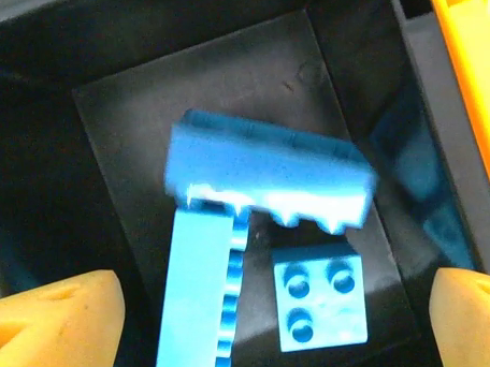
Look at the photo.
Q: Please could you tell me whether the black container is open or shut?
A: Open
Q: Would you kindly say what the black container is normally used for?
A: It is used for holding and storing items.
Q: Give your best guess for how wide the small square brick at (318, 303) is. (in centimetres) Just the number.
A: 3.1
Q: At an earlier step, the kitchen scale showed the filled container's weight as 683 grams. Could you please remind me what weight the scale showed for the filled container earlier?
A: 683 grams
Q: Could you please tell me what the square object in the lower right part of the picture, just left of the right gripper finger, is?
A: A small blue toy brick
